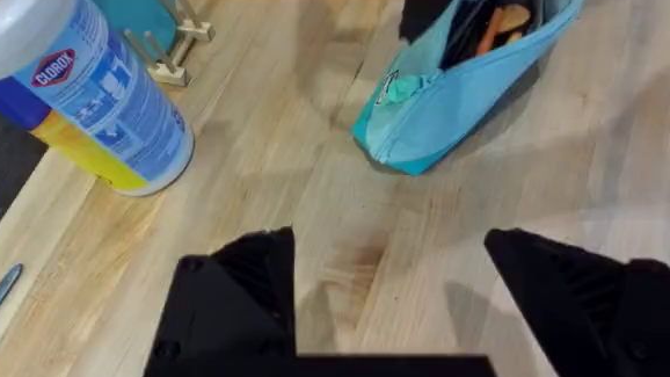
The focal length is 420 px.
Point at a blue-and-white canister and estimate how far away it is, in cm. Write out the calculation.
Pixel: (80, 104)
Edge pixels: (30, 130), (105, 17)
Span in the image = √((105 − 30)² + (130 − 17)²) = 136 px
Actual span ≈ 10.2 cm
Depth = focal length × actual span ÷ span in the image = 420 × 10.2 ÷ 136 = 31.5 cm
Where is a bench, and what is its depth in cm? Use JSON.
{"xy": [277, 168], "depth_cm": 42.2}
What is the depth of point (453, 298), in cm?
34.2
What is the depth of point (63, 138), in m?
0.33
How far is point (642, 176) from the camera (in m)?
0.35
